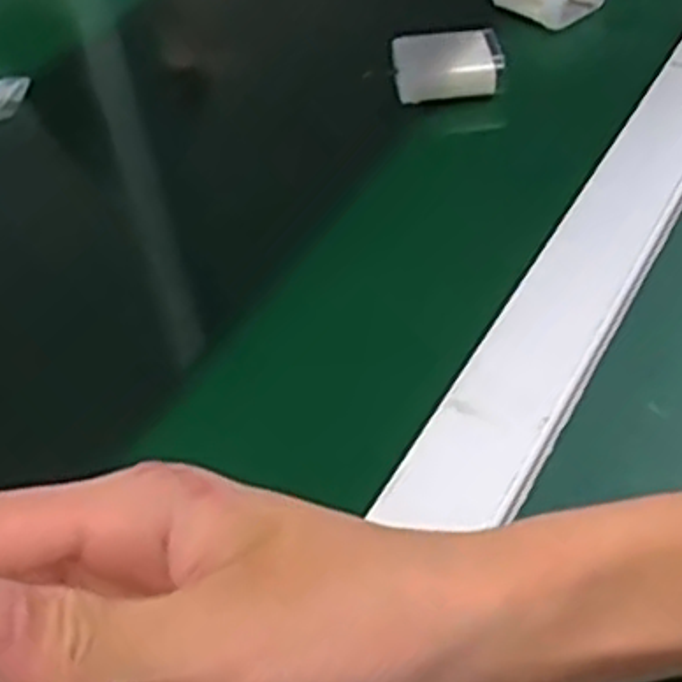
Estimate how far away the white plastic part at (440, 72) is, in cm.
53.2
